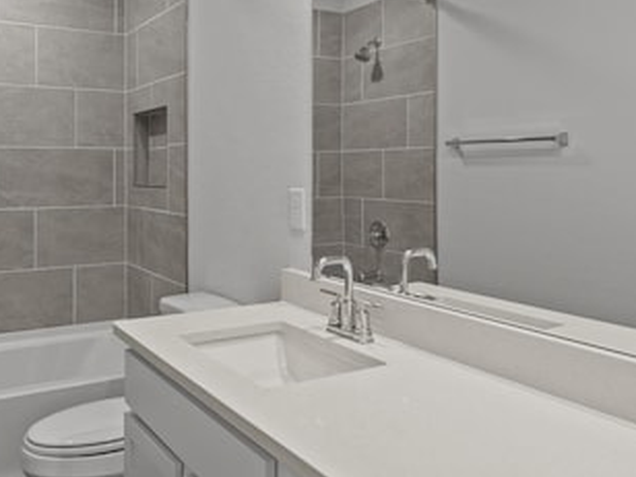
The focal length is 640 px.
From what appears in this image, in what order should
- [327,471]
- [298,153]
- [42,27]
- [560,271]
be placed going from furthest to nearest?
1. [42,27]
2. [298,153]
3. [560,271]
4. [327,471]

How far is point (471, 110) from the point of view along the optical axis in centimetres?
144

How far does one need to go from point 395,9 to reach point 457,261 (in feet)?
2.12

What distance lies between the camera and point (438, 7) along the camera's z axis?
4.86 feet

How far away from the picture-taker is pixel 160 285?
3048 mm

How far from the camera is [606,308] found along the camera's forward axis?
4.06 ft

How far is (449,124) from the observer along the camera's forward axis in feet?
4.92

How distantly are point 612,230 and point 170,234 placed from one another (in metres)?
2.09

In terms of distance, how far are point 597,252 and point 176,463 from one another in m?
0.97

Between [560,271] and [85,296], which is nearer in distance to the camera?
[560,271]

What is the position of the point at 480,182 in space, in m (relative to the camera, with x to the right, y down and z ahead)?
(0.35, -0.13, 1.45)

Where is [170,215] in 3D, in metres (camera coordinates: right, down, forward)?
(-0.69, -0.11, 2.89)

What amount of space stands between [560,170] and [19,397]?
2.14 meters

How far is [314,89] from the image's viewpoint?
1.89 metres

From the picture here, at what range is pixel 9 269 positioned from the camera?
307cm

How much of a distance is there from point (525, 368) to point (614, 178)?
16.2 inches

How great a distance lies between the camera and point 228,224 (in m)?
2.41

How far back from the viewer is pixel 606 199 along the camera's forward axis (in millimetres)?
1199

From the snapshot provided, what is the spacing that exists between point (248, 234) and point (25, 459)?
1034 mm

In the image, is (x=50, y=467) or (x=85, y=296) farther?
(x=85, y=296)

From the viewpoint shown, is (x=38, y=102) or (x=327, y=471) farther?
(x=38, y=102)

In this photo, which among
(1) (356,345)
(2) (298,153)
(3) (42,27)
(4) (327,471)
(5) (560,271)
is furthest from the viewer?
(3) (42,27)

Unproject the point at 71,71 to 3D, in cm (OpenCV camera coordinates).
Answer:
(-128, -87, 313)
